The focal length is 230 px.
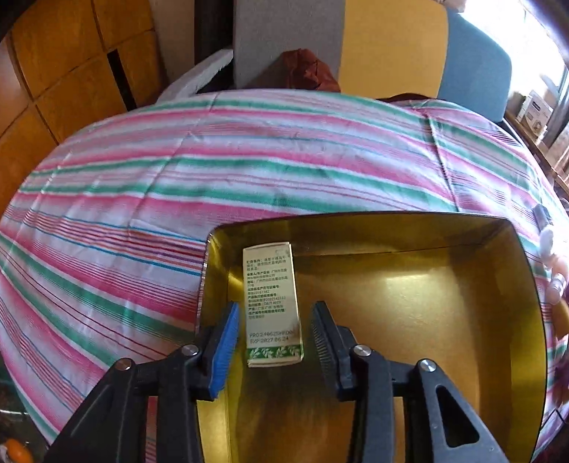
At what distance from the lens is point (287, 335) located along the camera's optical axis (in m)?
0.114

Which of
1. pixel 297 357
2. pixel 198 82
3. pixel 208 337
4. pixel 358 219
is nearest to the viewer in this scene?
pixel 208 337

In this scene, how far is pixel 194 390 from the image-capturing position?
59 millimetres

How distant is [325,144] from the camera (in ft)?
0.836

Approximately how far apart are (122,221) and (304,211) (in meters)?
0.193

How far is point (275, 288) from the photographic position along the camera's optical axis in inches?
5.03

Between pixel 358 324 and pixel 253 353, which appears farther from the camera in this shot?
pixel 358 324

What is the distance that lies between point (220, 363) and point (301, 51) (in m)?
0.843

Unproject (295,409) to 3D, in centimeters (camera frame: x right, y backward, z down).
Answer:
(0.9, -12.0, 12.0)

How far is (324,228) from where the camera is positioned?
151 millimetres

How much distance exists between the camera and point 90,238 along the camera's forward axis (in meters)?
0.192

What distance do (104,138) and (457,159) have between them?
0.610m

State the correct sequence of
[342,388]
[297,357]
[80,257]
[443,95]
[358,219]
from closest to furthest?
[342,388], [297,357], [358,219], [80,257], [443,95]

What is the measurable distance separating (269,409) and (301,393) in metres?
0.025

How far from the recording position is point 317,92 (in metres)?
0.312

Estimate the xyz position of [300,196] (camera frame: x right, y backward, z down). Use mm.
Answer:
(15, -214, -33)

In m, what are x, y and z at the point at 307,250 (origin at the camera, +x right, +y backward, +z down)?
(0.017, -0.172, 0.014)

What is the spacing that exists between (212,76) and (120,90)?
52.6cm

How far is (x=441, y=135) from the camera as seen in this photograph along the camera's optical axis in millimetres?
282

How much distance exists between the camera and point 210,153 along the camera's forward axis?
250 millimetres

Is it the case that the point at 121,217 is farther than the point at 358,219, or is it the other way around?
the point at 121,217

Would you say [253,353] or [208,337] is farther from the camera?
[253,353]

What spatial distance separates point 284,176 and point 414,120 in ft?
0.848
